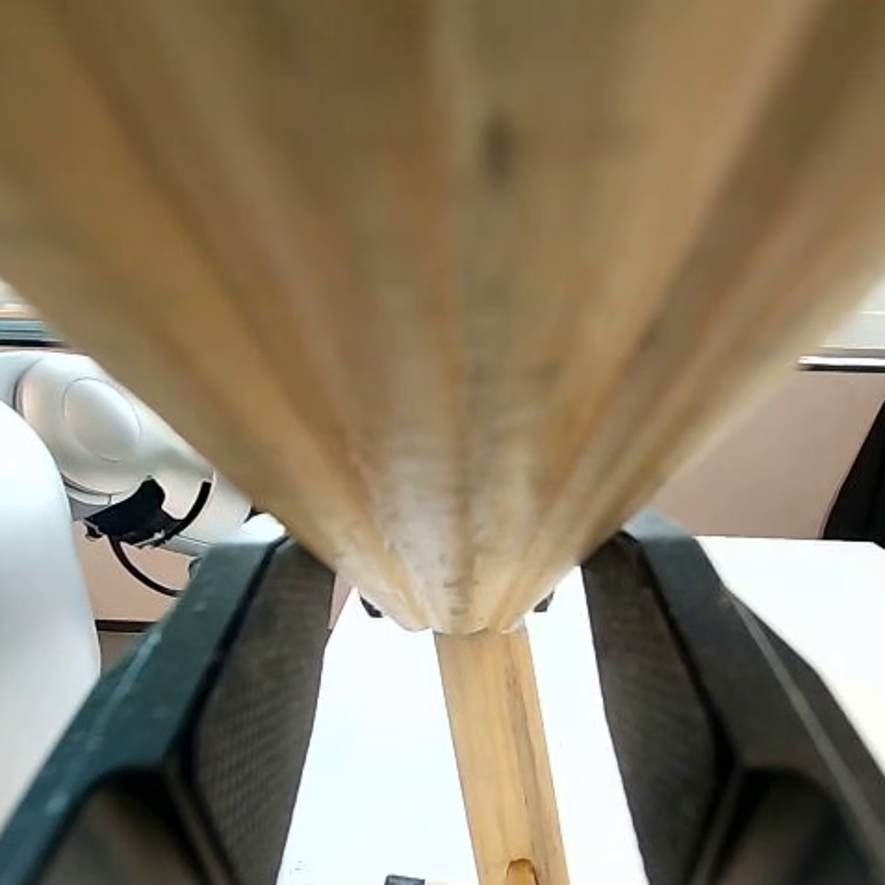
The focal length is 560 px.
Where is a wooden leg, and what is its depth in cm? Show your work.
Location: (494, 709)
Opposite edges: (459, 769), (546, 754)
Size in pixels = √((546 − 459)² + (769 − 754)²) = 88 px
Physical size ≈ 2.0 cm
Depth = focal length × physical size / size in pixels = 560 × 2.0 / 88 = 12.7 cm
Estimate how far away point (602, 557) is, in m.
0.084
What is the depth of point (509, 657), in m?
0.121
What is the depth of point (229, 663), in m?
0.061
